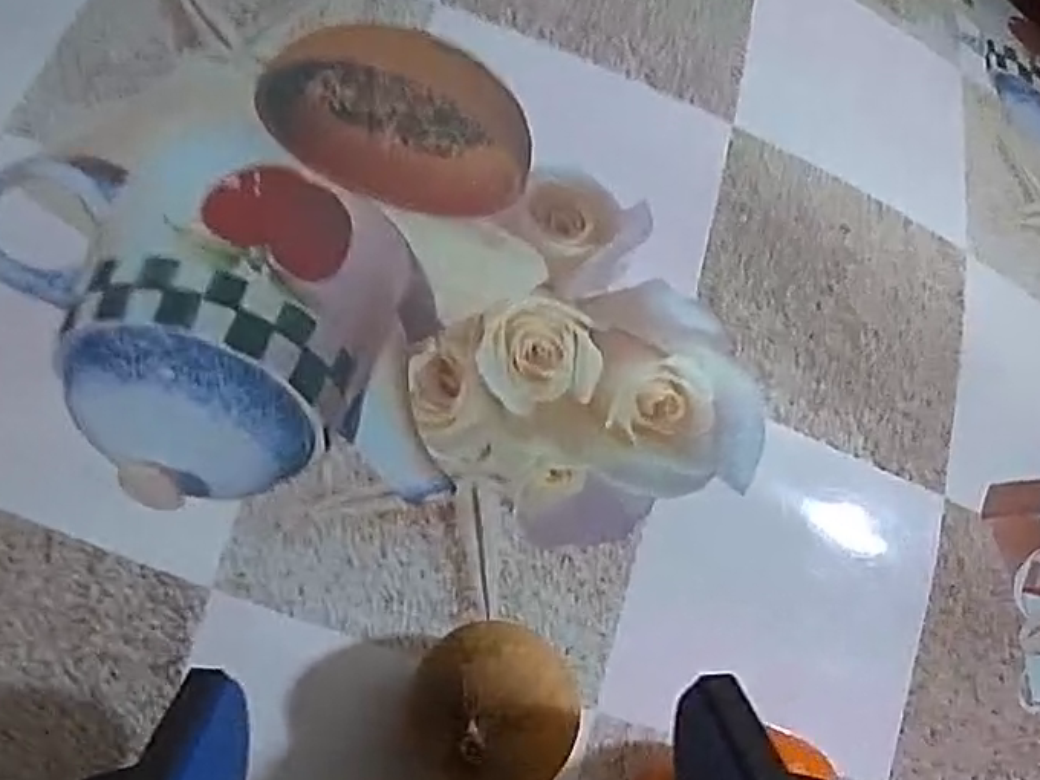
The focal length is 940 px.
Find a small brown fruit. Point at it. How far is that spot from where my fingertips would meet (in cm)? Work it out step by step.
Where the fingertips would meet: at (449, 685), depth ≈ 13.1 cm
Small brown fruit: at (496, 711), depth ≈ 12.6 cm
Forward = object depth - fingertip depth = 12.6 - 13.1 = -0.5 cm
Right of the fingertips ≈ 0.6 cm
Down from the fingertips ≈ 0.3 cm
Total distance = √(forward² + right² + down²) = √((-0.5)² + 0.6² + 0.3²) = 0.8 cm
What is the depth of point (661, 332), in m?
0.171
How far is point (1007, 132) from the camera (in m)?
0.214
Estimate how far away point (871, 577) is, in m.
0.170
